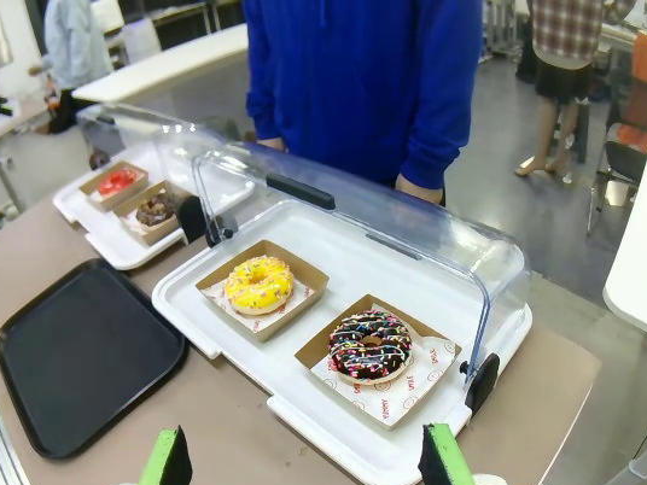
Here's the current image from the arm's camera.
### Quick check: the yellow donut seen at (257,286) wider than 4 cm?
yes

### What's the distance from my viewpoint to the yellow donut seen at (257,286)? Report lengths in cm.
56.9 cm

